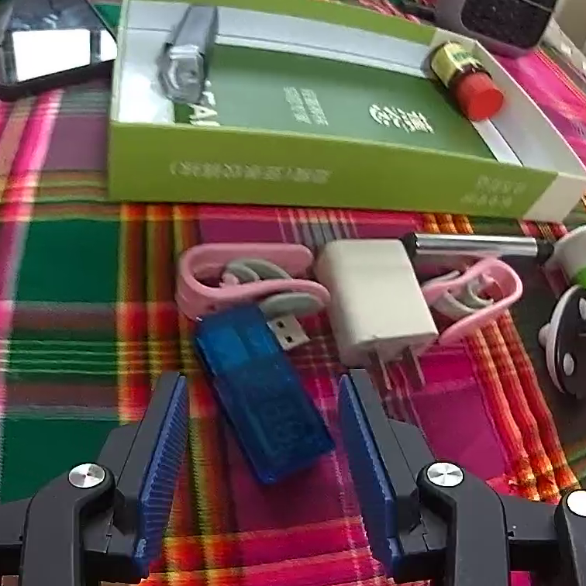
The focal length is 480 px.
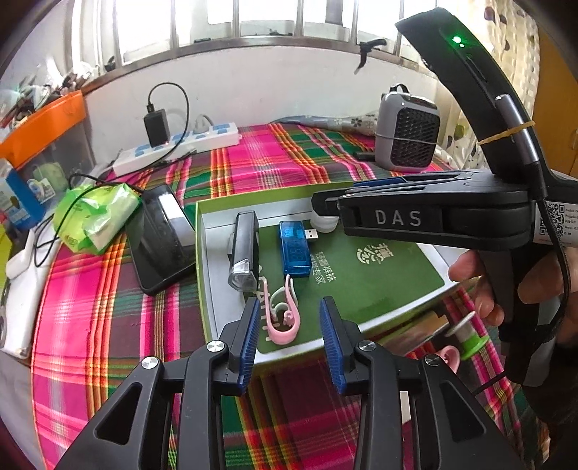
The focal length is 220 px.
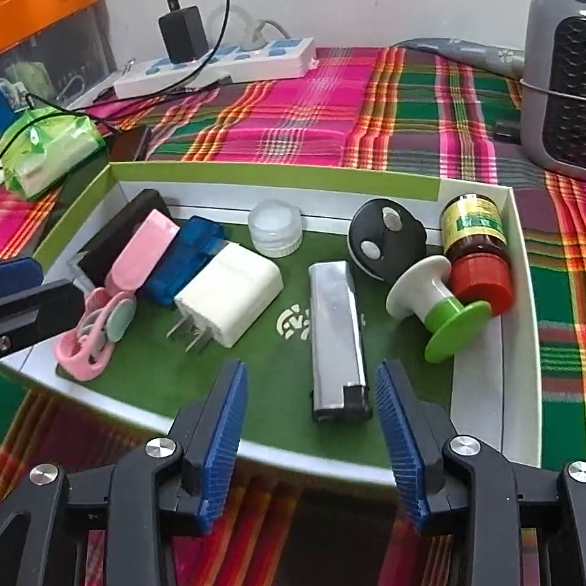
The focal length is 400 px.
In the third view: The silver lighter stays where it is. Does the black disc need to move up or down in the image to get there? down
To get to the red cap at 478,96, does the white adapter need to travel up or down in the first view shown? up
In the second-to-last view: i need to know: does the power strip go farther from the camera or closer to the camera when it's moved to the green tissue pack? closer
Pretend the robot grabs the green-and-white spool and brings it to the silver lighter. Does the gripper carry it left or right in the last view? left
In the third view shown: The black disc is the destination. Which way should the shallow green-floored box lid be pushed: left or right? left
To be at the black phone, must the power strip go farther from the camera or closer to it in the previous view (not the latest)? closer
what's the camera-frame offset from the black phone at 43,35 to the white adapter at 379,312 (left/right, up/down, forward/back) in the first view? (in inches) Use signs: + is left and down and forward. [-6.5, +5.8, -3.4]
